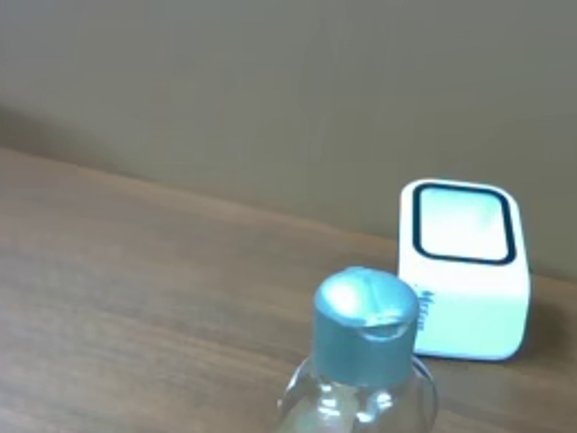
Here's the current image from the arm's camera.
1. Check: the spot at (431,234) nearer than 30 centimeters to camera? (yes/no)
No
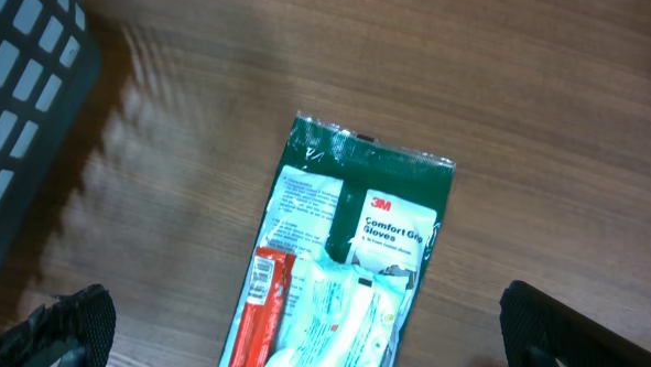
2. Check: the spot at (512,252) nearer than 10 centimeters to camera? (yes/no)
No
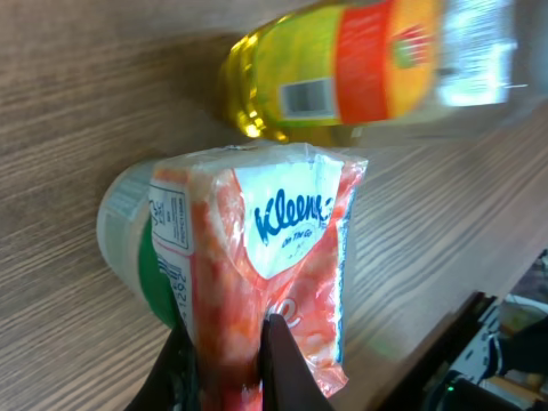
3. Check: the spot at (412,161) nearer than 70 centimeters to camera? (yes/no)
Yes
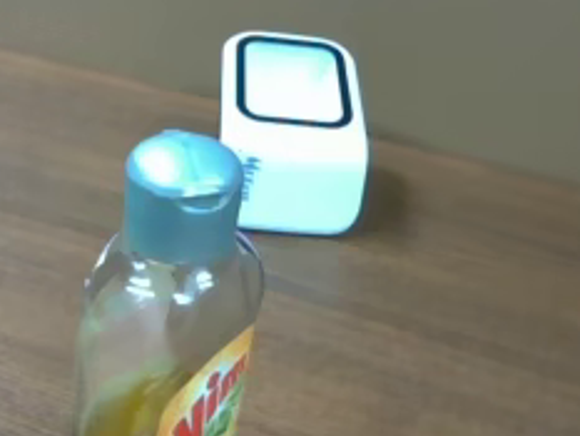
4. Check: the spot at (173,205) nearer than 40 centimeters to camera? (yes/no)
Yes
